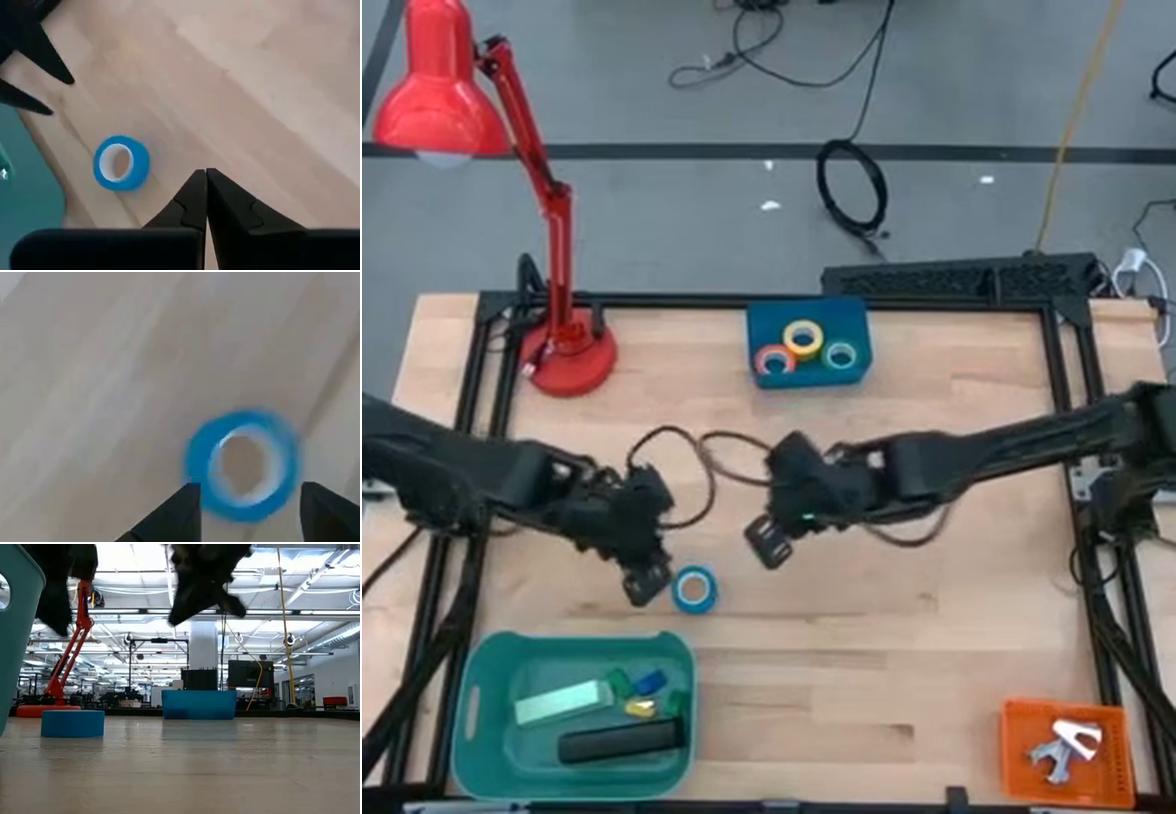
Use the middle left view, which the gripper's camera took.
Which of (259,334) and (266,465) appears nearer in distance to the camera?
(266,465)

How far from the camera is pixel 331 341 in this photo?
26.1 centimetres

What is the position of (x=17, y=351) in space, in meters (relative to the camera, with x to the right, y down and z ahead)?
(-0.088, -0.030, 0.220)

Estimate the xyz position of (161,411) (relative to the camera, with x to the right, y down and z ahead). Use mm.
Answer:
(-11, 3, 232)

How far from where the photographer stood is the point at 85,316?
230mm

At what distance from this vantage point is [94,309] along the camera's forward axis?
9.10 inches

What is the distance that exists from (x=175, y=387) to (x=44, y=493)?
95mm

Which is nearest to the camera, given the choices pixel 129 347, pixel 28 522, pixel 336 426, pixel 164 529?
pixel 164 529

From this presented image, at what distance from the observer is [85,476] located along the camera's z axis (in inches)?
8.61

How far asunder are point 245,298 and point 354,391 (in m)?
0.099

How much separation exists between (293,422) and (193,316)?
0.308ft

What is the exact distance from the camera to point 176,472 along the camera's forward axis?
229 millimetres

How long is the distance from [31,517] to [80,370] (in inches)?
3.34

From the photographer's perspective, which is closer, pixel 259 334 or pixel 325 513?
pixel 325 513

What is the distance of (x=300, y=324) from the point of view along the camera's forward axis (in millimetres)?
257

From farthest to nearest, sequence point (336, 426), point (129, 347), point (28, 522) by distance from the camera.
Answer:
1. point (336, 426)
2. point (129, 347)
3. point (28, 522)

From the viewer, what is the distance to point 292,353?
0.832 ft

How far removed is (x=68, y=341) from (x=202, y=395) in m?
0.083

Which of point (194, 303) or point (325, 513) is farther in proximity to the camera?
point (194, 303)

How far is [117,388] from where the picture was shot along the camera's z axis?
228 mm

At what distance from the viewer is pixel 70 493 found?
21.6cm

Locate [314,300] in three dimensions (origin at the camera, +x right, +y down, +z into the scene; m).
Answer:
(0.093, -0.073, 0.262)

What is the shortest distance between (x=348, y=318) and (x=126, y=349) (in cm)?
15.7
